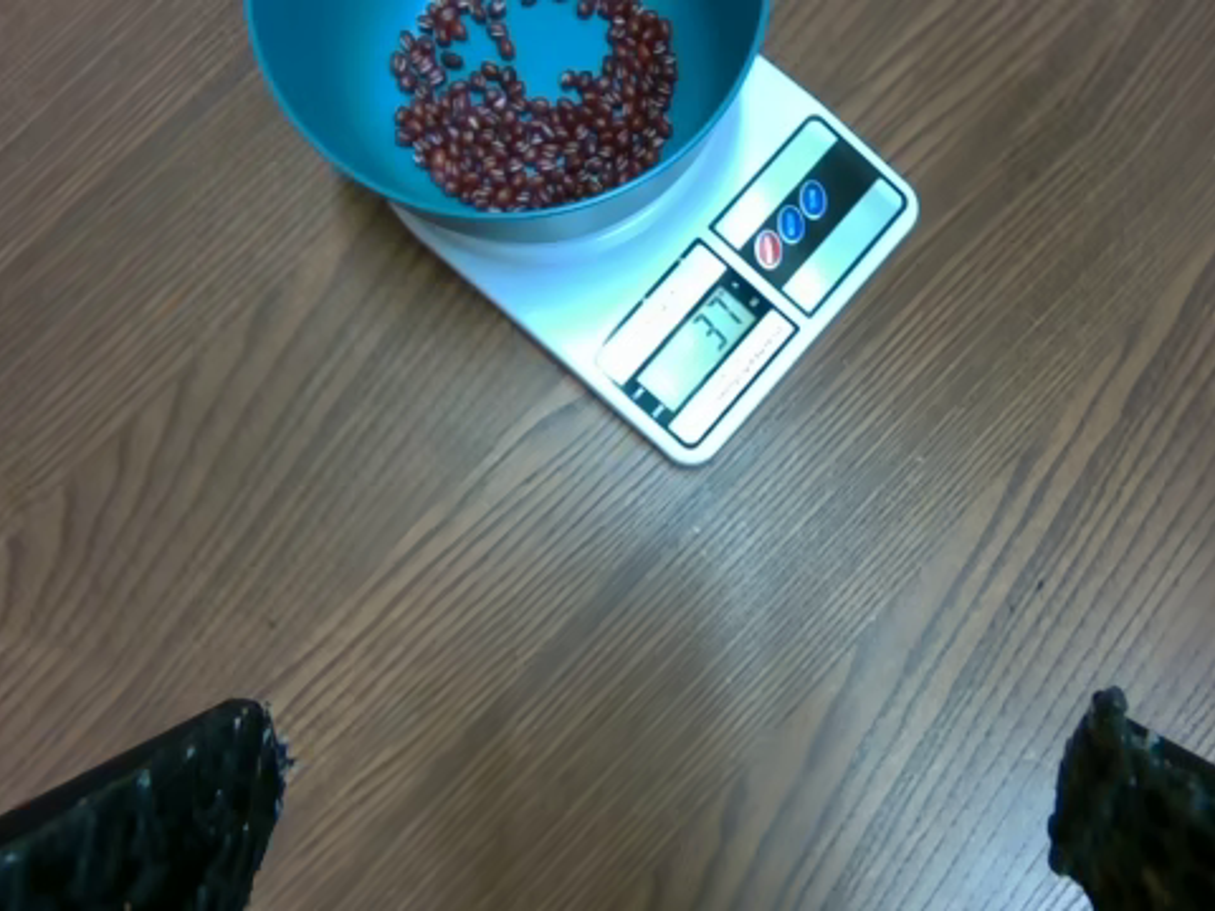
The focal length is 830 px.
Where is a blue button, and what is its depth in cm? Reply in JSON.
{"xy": [816, 201], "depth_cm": 34.0}
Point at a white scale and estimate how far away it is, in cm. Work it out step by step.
Location: (674, 304)
Endpoints: (545, 346), (783, 76)
Apparent size = √((783 - 545)² + (346 - 76)²) = 360 px
Actual size ≈ 15.1 cm
Depth = focal length · actual size / apparent size = 830 · 15.1 / 360 = 34.8 cm
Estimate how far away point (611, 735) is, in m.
0.328
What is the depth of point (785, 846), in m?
0.324
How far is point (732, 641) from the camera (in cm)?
33.4
